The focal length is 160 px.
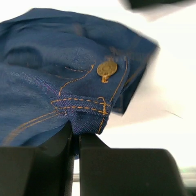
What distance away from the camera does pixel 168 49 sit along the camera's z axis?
309 mm

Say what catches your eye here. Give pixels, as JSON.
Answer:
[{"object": "brass button", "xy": [107, 69]}]

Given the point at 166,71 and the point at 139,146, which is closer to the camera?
the point at 166,71

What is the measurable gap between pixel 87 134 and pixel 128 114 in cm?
28.5

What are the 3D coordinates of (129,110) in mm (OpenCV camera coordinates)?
(71, 28, 368)

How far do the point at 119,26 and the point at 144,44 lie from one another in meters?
0.058

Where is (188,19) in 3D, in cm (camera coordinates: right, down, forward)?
(15.5, -13.5, 28.7)

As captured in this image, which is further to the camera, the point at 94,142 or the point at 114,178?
the point at 94,142

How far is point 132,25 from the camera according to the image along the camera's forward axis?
309mm

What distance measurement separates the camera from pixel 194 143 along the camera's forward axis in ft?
1.191

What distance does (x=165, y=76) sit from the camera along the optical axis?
32.6 centimetres

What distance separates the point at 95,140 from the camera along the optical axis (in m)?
0.087

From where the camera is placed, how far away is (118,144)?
40.4cm

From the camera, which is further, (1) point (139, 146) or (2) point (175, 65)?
(1) point (139, 146)

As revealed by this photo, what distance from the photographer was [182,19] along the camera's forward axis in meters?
0.289

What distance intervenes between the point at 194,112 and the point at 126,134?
0.151 m

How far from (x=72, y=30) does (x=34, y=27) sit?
0.272 ft

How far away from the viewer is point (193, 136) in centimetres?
35.8
